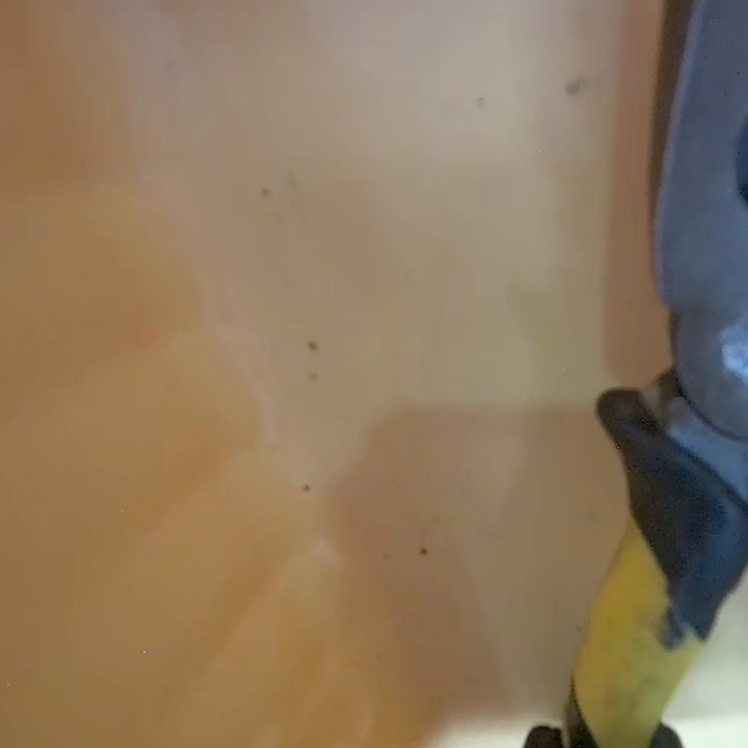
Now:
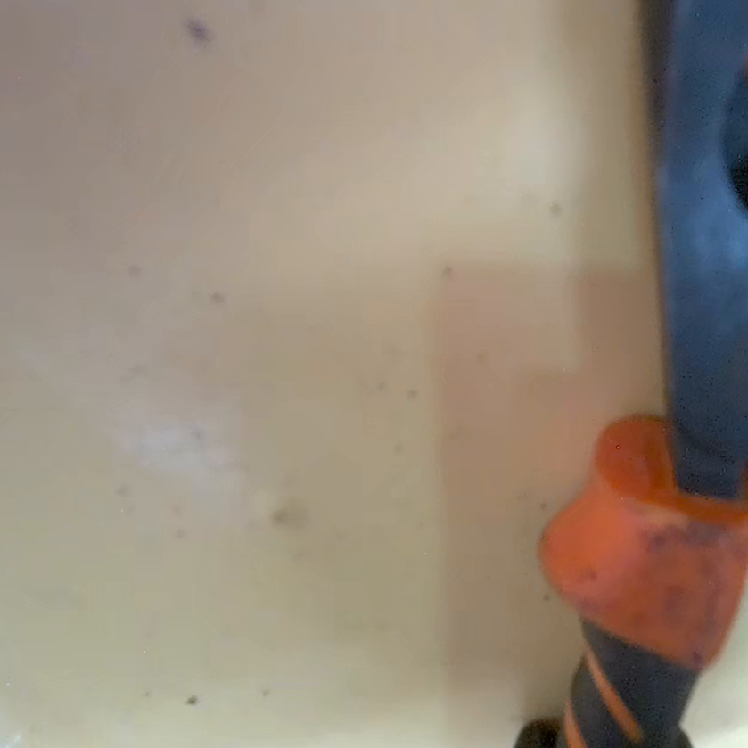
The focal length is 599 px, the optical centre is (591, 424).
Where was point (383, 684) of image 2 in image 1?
out of view
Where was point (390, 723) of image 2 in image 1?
out of view
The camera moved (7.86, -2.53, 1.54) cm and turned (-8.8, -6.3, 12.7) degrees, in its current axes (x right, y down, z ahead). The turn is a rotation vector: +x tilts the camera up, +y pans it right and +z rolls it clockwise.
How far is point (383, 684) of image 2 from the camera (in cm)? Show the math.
In image 1: out of view, so can't triangulate
Depth by eye ≈ 8.5 cm
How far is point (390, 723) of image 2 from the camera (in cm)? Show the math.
In image 1: out of view, so can't triangulate
Depth by eye ≈ 8.9 cm
